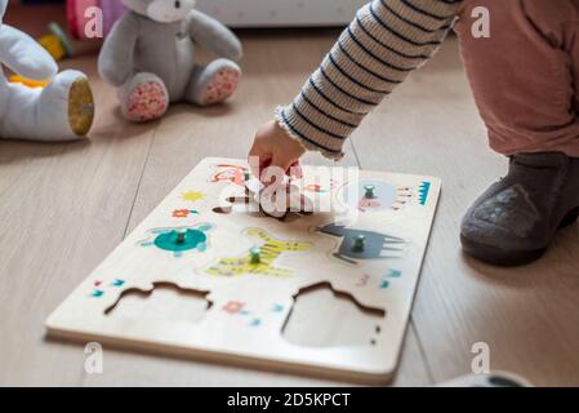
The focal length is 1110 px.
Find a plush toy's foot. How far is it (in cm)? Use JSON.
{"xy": [80, 107], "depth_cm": 103.3}
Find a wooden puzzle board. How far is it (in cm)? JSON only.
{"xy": [263, 283], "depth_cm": 74.0}
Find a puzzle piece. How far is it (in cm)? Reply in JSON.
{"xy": [364, 243], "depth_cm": 79.3}
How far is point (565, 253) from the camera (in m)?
0.804
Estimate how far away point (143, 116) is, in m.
1.088
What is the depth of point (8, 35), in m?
1.005
